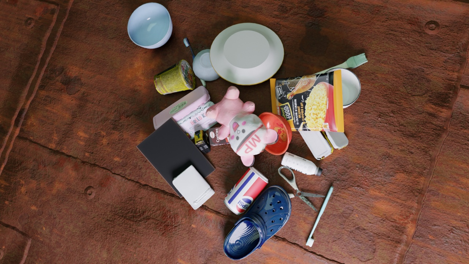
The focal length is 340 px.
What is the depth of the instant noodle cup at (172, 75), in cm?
106.5
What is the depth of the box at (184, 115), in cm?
106.3
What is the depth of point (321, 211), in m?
0.94
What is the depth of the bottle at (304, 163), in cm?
96.6
